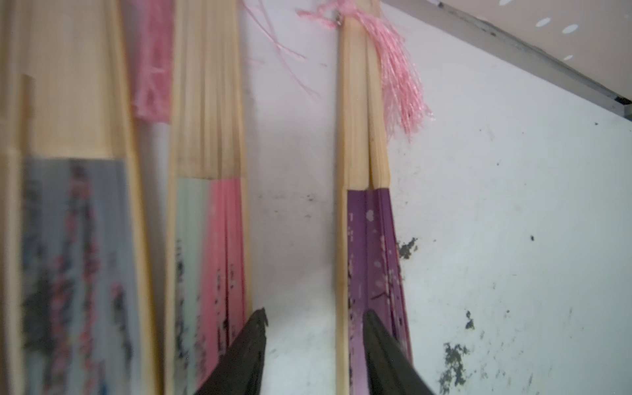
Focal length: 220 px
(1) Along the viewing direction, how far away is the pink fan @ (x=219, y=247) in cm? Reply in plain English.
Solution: The photo places the pink fan @ (x=219, y=247) at a depth of 9.1 cm.
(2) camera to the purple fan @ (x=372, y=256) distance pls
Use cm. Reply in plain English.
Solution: Measured from the camera, the purple fan @ (x=372, y=256) is 11.4 cm away.
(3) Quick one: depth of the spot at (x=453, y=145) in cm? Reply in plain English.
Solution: The range from the camera to the spot at (x=453, y=145) is 15.2 cm.
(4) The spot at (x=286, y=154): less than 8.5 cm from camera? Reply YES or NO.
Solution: NO.
